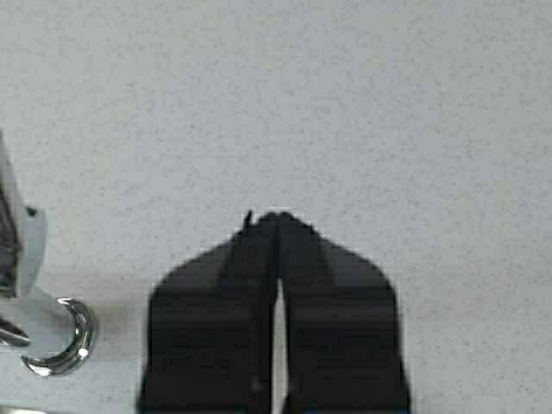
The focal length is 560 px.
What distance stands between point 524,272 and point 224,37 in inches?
12.75

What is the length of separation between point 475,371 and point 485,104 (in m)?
0.215

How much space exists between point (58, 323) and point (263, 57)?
0.908 feet

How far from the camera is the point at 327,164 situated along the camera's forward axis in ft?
1.421

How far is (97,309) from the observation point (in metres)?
0.385

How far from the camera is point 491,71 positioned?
0.469 m

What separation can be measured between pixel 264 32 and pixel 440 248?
25.6cm

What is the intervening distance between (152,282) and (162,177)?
0.087m

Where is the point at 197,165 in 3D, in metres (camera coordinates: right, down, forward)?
(-0.080, -0.024, 0.440)

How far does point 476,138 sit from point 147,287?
0.273 metres

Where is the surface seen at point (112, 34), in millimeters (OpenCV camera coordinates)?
(-175, -150, 519)

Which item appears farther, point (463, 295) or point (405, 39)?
point (405, 39)

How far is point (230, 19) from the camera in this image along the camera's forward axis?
519 mm

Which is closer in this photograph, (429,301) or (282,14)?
(429,301)

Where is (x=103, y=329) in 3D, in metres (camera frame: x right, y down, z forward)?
(-0.134, 0.092, 0.378)

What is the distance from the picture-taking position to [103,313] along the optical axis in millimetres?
384

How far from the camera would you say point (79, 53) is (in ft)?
1.670

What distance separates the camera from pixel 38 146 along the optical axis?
18.02 inches

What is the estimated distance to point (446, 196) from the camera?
413 mm

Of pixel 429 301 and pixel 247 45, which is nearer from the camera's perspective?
pixel 429 301

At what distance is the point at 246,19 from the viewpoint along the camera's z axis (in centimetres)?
51.7
